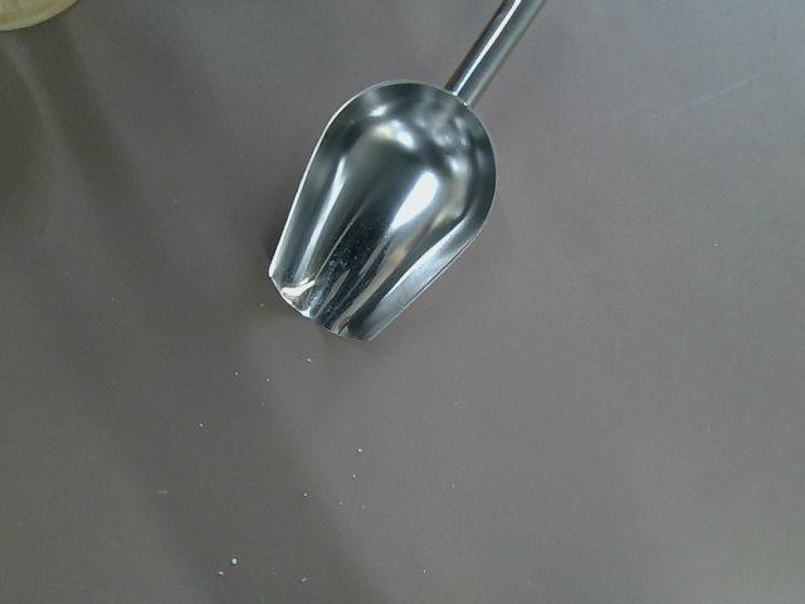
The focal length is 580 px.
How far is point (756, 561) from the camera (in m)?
0.370
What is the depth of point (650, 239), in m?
0.352
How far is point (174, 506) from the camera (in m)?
0.349
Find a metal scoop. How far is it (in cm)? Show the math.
Location: (395, 194)
Endpoints: (330, 123), (493, 188)
Size in pixels = sqrt((493 - 330)^2 + (188 - 123)^2) = 175 px
Physical size ≈ 9.1 cm
Depth = focal length * physical size / size in pixels = 580 * 9.1 / 175 = 30.2 cm
